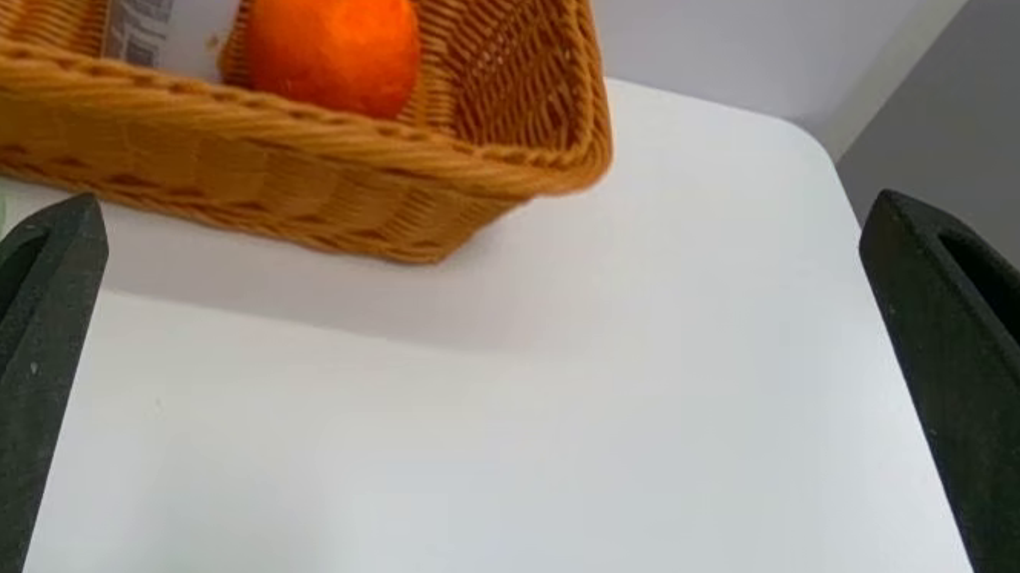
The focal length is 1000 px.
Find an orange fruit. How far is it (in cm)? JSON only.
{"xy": [329, 32], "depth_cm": 38.8}
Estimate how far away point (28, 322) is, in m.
0.092
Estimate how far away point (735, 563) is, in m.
0.360
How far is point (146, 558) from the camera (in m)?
0.305
